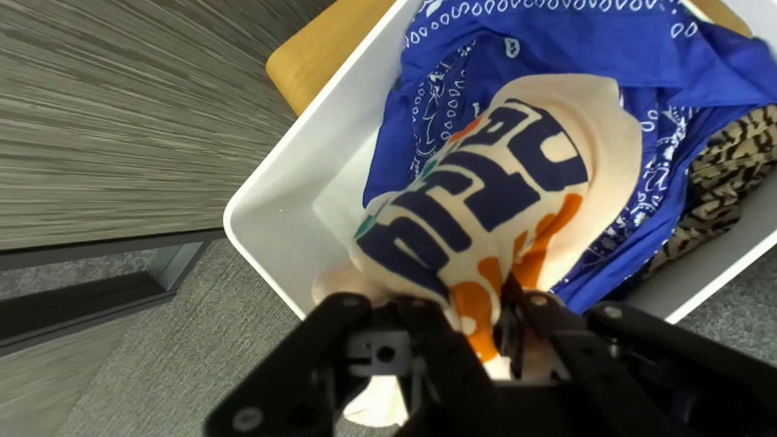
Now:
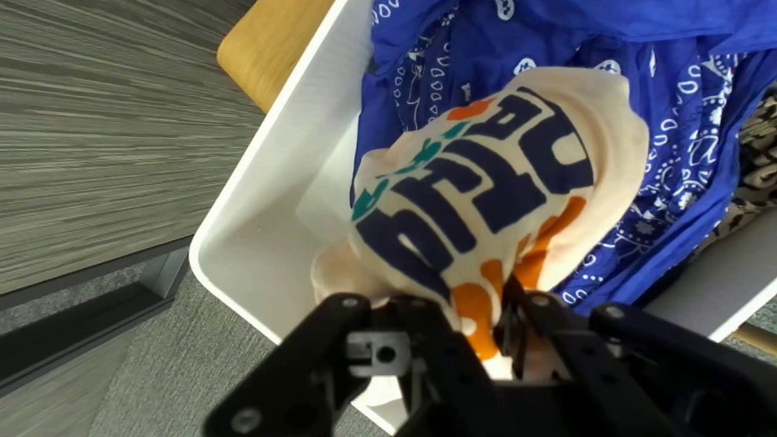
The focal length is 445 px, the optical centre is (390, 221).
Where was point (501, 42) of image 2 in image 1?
[506, 73]
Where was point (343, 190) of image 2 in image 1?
[358, 191]
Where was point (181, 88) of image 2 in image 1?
[227, 90]
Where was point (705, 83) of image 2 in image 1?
[661, 126]
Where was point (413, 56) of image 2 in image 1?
[433, 77]
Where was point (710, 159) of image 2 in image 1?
[661, 187]
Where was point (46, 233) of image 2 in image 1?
[87, 198]
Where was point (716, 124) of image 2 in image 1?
[668, 159]
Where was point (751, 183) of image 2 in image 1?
[697, 215]
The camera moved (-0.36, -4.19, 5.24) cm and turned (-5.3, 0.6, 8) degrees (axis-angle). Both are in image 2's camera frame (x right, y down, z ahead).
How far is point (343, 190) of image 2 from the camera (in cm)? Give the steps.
Match in image 1: (358, 191)
Lens distortion: small
Without the rotation = (358, 191) rotated by (5.3, -0.6, -8) degrees = (346, 155)
Shift in y = 155 - 190 = -35 px
Pixels from centre = 155 - 221 = -66 px
Depth = (focal length * move down - pixels from centre * move ahead) / shift = (445 * (-4.19) - (-66) * 5.24) / (-35) = (-1864.55 - (-345.84)) / (-35) = -1518.71 / (-35) = 43.4 cm
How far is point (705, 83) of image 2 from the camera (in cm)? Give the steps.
Match in image 1: (661, 126)
Lens distortion: small
Without the rotation = (661, 126) rotated by (5.3, -0.6, -8) degrees = (643, 45)
Shift in x = 643 - 705 = -62 px
Pixels from centre = 643 - 390 = 253 px
Depth = (focal length * move right - pixels from centre * move ahead) / shift = (445 * (-0.36) - 253 * 5.24) / (-62) = (-160.2 - 1325.72) / (-62) = -1485.92 / (-62) = 24.0 cm
